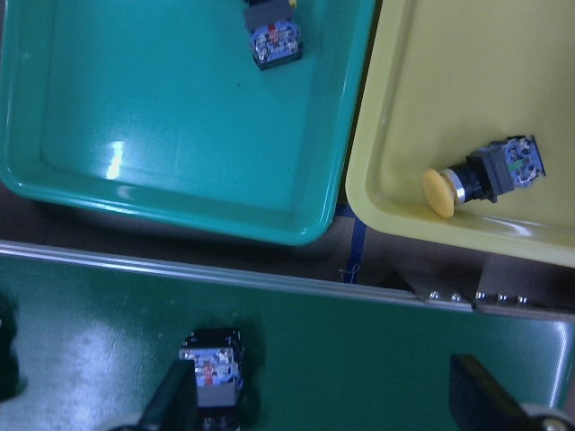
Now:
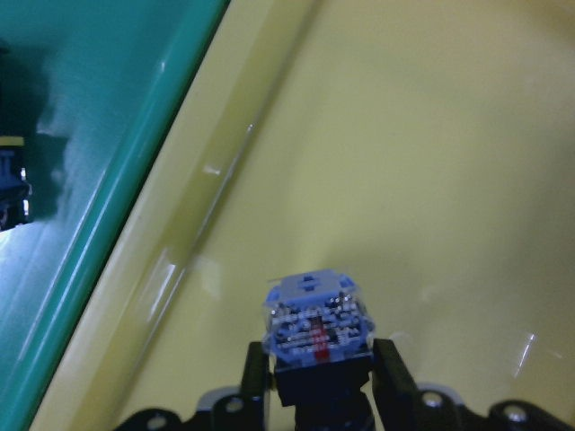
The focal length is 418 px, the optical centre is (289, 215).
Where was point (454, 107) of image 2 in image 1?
out of view
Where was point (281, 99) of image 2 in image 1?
out of view
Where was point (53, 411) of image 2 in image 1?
[360, 143]
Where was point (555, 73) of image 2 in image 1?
out of view
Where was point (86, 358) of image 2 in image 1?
[372, 106]
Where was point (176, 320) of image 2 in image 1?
[401, 92]
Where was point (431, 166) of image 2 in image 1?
out of view
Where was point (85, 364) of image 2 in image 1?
[372, 109]
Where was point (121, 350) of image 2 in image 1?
[384, 105]
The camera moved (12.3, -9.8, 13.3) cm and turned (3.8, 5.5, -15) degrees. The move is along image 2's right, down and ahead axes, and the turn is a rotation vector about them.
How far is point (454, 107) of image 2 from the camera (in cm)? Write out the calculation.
Same point in image 1: out of view, so can't triangulate
Estimated depth ≈ 18.9 cm
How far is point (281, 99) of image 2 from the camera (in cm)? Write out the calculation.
Same point in image 1: out of view, so can't triangulate
Estimated depth ≈ 18.4 cm
